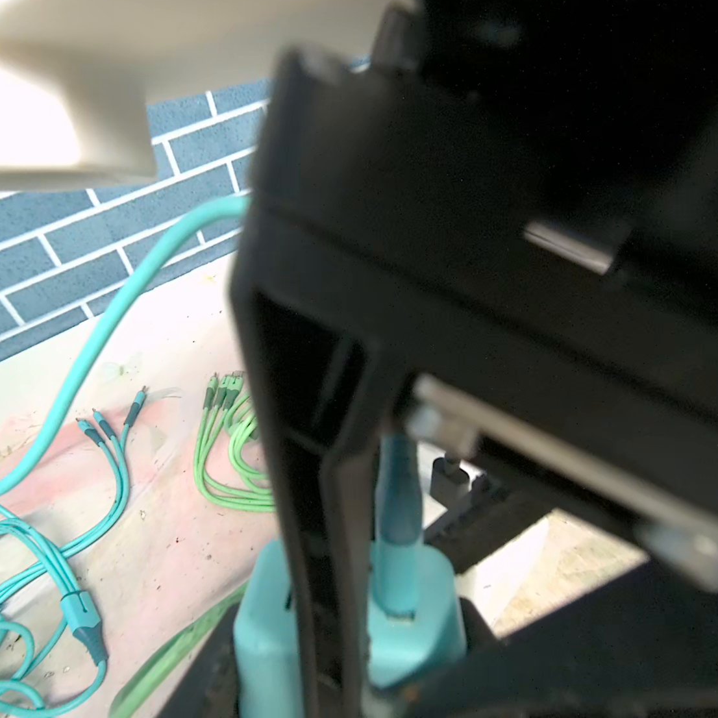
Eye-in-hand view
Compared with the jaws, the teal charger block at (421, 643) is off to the right.
